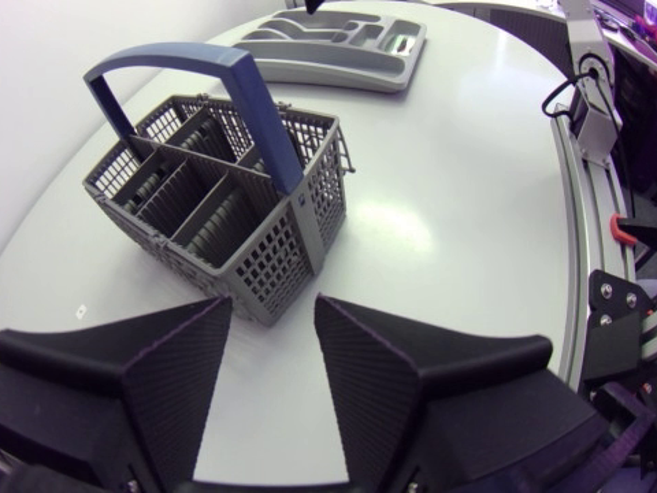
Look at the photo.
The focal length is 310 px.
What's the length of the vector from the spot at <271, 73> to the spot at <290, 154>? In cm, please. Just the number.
38
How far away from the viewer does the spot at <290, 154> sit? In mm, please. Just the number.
173
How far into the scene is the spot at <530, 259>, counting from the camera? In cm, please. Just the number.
27
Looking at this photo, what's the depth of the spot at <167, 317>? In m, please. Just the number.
0.07
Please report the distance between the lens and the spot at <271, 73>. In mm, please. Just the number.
464
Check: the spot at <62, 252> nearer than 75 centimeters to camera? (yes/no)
yes
